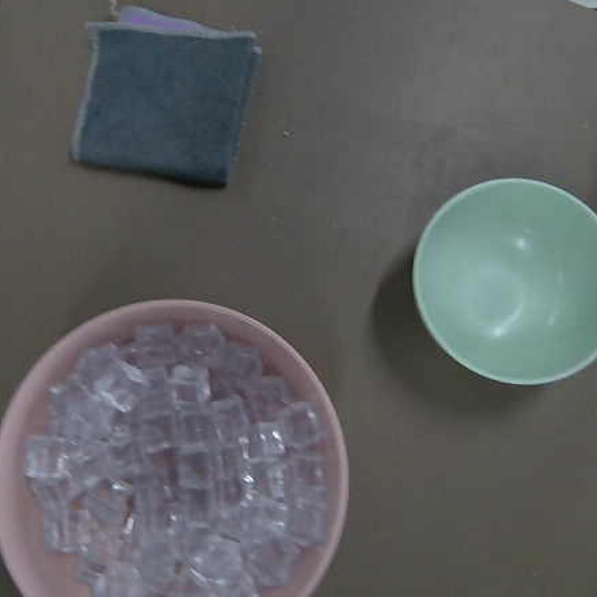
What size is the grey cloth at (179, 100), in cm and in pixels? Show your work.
Actual span ≈ 12.3 cm
Endpoints: (88, 87), (243, 110)
Span in the image = √((243 − 88)² + (110 − 87)²) = 157 px
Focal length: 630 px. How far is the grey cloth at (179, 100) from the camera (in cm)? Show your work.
Distance = focal length × actual span / span in the image = 630 × 12.3 / 157 = 49.4 cm
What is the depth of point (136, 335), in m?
0.390
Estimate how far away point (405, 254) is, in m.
0.462
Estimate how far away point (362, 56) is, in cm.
49.2
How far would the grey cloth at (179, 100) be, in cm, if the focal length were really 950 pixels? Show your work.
Distance = focal length × actual span / span in the image = 950 × 12.3 / 157 = 74.4 cm
